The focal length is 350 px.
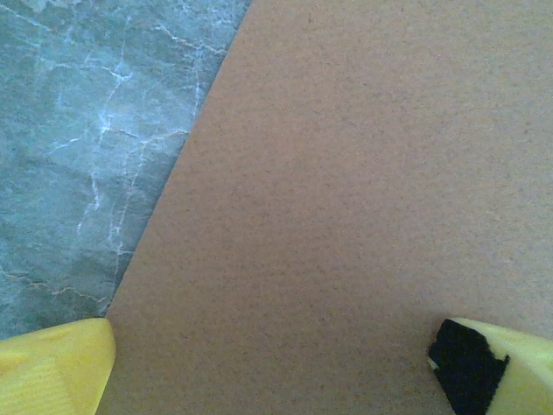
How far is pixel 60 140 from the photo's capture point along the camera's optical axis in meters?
0.09

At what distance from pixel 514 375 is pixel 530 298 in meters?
0.05

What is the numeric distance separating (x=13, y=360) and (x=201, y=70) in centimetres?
8.7

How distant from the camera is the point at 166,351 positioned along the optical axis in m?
0.10

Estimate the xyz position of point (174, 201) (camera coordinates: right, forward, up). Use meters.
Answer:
(-0.030, 0.100, 0.002)

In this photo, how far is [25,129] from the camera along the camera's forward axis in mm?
92

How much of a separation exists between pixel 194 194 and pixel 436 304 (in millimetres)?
79

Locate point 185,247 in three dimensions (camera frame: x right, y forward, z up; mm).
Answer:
(-27, 100, -12)

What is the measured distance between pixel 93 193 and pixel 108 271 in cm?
2.3

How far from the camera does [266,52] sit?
104 mm

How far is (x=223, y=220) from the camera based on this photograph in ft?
0.33

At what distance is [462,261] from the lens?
10.4 cm

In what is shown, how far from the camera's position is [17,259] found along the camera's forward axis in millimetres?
91

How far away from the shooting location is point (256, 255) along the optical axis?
101 mm

